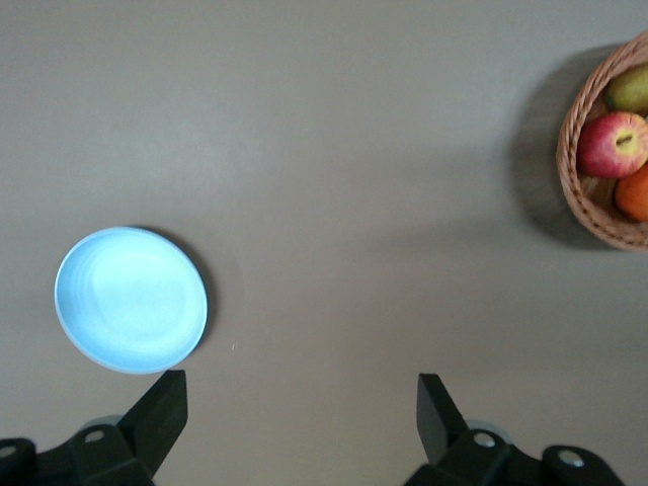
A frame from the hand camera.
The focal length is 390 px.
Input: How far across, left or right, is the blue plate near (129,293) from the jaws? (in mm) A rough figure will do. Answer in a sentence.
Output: In the left-right direction, the blue plate is displaced from the claw by 256 millimeters left.
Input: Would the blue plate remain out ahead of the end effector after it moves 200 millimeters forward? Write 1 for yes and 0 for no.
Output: 1
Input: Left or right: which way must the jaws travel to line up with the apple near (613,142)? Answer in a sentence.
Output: To reach the apple near (613,142), the hand has to go right.
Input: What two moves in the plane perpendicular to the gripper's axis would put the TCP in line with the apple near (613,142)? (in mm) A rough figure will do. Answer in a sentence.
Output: To center the apple near (613,142) on the tool axis, the gripper moves 314 millimeters right and 152 millimeters up.
